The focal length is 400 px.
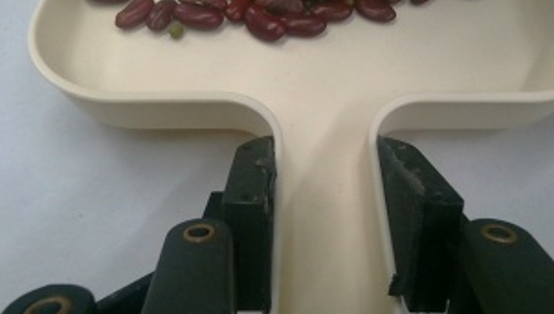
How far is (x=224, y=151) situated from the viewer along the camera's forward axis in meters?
0.121

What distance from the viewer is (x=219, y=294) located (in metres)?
0.057

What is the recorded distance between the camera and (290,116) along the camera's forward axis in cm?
11.1

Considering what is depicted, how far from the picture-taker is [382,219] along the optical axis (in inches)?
3.50

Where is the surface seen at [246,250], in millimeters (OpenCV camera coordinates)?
(-6, 18, 75)

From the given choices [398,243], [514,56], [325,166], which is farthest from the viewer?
[514,56]

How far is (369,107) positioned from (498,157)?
0.049 m

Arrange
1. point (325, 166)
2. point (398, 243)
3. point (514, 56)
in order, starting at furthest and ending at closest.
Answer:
1. point (514, 56)
2. point (325, 166)
3. point (398, 243)

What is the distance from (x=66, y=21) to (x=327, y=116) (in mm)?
91

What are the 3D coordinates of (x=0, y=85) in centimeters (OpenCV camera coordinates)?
(-9.9, -2.6, 14.2)

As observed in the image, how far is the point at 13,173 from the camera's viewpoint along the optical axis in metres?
0.128

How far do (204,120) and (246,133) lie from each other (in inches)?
0.66

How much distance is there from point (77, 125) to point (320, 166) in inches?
3.39

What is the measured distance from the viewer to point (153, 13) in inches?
5.16

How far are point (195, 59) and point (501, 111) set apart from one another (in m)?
0.088

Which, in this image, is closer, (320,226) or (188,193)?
(320,226)

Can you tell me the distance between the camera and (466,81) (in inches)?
4.63

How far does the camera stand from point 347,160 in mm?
102

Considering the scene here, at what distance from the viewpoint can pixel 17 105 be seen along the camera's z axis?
0.139 meters

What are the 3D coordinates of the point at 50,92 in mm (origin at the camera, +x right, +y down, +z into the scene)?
(-80, -23, 140)

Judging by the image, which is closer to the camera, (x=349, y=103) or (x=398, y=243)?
(x=398, y=243)

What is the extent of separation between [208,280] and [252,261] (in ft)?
0.055

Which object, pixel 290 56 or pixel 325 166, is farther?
pixel 290 56
